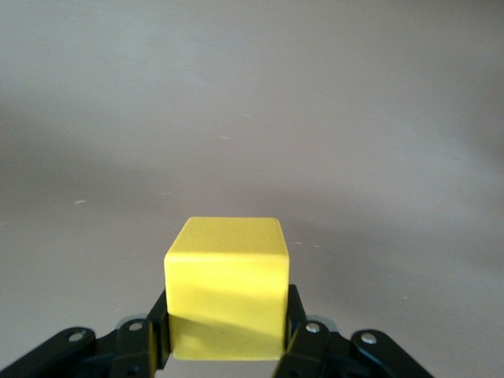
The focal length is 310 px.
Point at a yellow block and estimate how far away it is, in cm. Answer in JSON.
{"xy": [226, 264], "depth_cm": 12.0}
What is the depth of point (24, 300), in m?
0.392
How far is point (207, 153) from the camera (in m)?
0.345
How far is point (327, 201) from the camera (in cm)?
35.2
